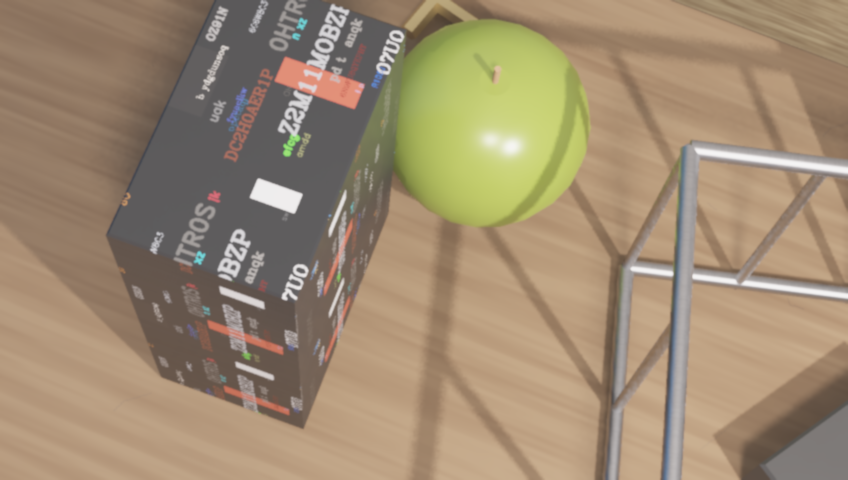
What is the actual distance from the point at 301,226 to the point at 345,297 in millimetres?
127

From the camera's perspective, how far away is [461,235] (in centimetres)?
63.3

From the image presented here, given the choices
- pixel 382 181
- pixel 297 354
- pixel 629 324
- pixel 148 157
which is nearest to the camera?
pixel 148 157

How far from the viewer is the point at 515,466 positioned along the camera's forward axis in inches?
23.68

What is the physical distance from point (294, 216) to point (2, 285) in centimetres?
20.3

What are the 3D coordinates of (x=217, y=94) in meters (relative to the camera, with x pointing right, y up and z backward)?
(-0.063, 0.044, -0.473)

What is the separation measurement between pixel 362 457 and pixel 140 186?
0.181m

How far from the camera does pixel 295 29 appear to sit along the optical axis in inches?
18.97

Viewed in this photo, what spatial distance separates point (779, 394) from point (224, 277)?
0.866ft

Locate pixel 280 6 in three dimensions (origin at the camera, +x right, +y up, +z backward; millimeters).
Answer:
(-45, 73, -484)

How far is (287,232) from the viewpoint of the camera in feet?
1.504

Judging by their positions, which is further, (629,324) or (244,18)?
(629,324)

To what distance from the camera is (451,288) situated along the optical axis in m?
0.625

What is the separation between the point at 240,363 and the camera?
540mm

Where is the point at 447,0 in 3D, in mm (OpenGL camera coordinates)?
(10, 103, -663)

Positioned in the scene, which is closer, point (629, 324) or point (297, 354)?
point (297, 354)

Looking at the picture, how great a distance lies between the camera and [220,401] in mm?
604

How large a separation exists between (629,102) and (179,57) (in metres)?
0.192

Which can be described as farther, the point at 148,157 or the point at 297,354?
the point at 297,354

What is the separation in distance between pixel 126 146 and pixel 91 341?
8.4cm

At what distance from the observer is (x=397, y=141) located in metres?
0.589

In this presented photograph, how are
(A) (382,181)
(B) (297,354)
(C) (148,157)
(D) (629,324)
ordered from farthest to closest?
(D) (629,324) > (A) (382,181) > (B) (297,354) > (C) (148,157)

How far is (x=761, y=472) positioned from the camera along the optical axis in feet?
1.902
